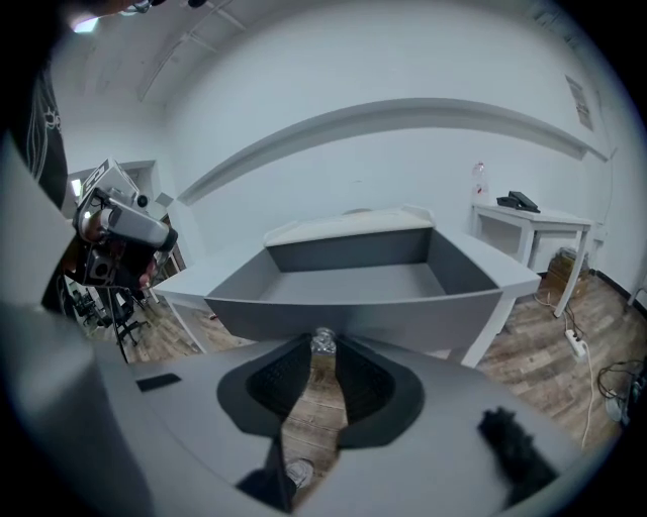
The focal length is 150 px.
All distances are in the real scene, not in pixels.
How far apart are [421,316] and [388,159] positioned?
1182mm

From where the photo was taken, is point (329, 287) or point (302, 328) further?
point (329, 287)

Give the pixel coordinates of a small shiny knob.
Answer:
(322, 341)

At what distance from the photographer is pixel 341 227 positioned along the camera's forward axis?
0.643 ft

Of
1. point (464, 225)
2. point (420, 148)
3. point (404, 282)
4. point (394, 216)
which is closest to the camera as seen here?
point (404, 282)

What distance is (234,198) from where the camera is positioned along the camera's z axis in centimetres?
137.8

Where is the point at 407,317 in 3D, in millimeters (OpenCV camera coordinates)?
(57, 41, 93)

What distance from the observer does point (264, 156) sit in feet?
3.735

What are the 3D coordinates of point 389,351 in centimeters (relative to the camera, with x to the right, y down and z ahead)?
(3.4, 4.9, 7.0)

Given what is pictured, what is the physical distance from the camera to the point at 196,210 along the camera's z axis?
1606 millimetres

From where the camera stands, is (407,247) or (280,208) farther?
(280,208)

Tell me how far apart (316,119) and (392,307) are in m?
1.261

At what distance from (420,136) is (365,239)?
1203 millimetres

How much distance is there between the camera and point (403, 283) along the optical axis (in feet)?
0.536

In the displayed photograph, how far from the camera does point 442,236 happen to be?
131 mm

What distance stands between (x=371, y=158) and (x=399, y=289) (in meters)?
1.126

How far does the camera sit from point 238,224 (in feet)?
4.881

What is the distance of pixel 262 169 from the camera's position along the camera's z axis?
1.189 m
